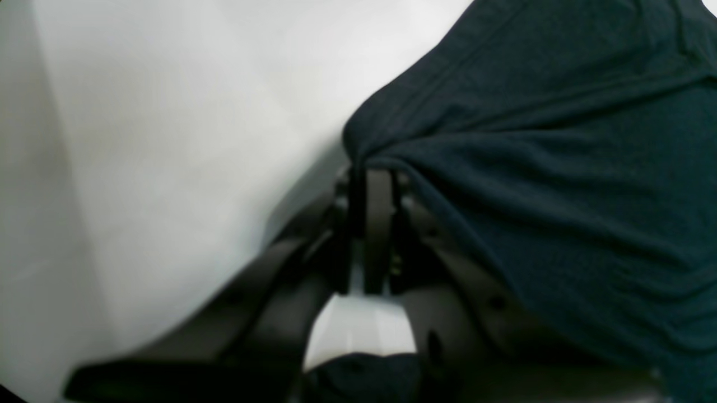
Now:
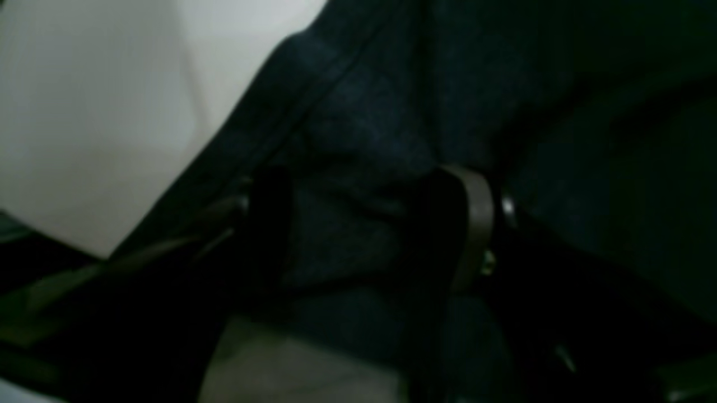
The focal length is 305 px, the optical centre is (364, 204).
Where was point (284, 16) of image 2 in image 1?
[188, 227]
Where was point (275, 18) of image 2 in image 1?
[180, 228]
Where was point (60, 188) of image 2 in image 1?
out of view
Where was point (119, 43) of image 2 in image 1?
[38, 243]
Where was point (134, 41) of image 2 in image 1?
[53, 241]
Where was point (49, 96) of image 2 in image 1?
out of view
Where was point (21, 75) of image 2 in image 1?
out of view
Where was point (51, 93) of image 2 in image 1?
out of view
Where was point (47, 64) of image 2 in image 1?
out of view
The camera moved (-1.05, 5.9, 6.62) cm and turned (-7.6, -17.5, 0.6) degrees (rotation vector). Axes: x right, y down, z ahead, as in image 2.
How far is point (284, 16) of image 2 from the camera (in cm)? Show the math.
Same point in image 1: (188, 227)
Lens distortion: small
Corrected for the turn = (188, 227) rotated by (7.6, 17.5, -0.6) degrees = (297, 187)
Parallax in y = 187 - 16 = 171 px
Pixels from centre = 187 - 204 = -17 px
Depth = (focal length * move down - pixels from centre * move ahead) / parallax = (305 * 5.9 - (-17) * 6.62) / 171 = (1799.5 - (-112.54)) / 171 = 1912.04 / 171 = 11.2 cm
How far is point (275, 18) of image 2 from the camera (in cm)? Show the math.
Same point in image 1: (180, 228)
Lens distortion: small
Corrected for the turn = (180, 228) rotated by (7.6, 17.5, -0.6) degrees = (291, 188)
Parallax in y = 188 - 18 = 170 px
Pixels from centre = 188 - 204 = -16 px
Depth = (focal length * move down - pixels from centre * move ahead) / parallax = (305 * 5.9 - (-16) * 6.62) / 170 = (1799.5 - (-105.92)) / 170 = 1905.42 / 170 = 11.2 cm
